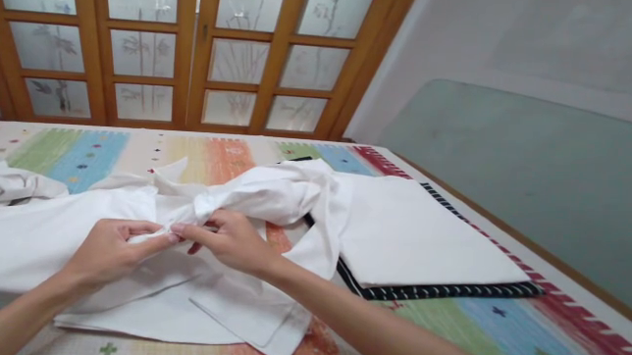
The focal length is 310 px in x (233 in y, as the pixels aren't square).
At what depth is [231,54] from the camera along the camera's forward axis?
1.90 metres

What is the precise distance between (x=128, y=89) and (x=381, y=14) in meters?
1.70

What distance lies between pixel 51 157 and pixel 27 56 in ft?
5.73

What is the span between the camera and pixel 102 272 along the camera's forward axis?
241 millimetres

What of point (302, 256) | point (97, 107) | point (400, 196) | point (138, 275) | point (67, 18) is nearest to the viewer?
point (138, 275)

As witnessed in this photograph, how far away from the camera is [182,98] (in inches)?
78.30

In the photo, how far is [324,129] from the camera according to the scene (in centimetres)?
255.5

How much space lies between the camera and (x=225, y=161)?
0.69 meters

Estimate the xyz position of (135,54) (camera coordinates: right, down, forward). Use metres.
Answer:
(-1.103, -1.054, 1.657)

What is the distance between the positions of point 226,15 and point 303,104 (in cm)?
96.0

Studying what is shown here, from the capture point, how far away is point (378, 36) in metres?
2.13

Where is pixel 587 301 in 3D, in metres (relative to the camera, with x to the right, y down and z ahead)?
(0.357, 0.232, 0.621)

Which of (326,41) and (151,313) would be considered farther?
(326,41)

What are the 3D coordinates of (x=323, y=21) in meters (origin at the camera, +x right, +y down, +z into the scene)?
(0.039, -1.257, 1.941)

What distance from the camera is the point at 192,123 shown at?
2.20 metres

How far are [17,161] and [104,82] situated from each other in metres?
1.69

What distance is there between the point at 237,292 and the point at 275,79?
207.7 cm

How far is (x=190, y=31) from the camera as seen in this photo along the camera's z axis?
1.67 m

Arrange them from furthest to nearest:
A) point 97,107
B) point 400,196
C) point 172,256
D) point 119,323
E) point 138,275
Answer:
point 97,107 → point 400,196 → point 172,256 → point 138,275 → point 119,323

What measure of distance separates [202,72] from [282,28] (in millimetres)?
603

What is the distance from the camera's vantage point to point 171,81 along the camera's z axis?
6.106ft

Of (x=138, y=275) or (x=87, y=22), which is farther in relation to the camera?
(x=87, y=22)

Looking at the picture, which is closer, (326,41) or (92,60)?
(92,60)
